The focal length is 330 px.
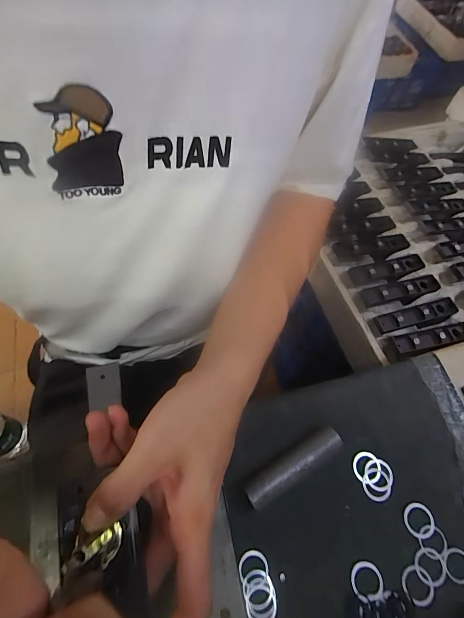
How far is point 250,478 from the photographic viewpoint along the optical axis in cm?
27.2

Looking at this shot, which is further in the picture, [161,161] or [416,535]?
[416,535]

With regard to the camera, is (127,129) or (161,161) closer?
(127,129)

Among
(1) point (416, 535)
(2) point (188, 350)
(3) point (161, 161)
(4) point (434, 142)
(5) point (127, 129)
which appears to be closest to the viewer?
(5) point (127, 129)

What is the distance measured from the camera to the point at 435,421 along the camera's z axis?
324mm

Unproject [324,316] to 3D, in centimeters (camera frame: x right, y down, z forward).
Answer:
(17.0, 1.5, 60.5)

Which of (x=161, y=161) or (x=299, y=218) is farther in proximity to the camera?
(x=299, y=218)

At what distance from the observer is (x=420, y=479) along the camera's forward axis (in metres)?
0.30

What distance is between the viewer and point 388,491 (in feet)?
0.96

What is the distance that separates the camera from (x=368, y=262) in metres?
0.64

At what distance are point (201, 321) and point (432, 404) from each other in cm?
25.5

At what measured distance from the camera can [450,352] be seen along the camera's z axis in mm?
372

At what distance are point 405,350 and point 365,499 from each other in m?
0.27

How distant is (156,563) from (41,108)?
27.8cm

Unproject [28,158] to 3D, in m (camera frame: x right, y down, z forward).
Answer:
(-0.106, -0.078, 0.172)

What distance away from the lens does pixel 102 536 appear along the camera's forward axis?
8.11 inches

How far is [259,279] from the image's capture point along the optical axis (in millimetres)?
289

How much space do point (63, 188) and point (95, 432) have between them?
0.15 meters

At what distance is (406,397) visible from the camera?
0.33m

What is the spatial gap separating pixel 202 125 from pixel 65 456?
0.28m

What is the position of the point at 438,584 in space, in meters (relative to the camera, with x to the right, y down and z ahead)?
(0.166, 0.223, 0.267)

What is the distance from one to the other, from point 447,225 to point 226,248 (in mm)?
548

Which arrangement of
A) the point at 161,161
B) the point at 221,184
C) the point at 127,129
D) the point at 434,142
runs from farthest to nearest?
the point at 434,142 > the point at 221,184 > the point at 161,161 > the point at 127,129
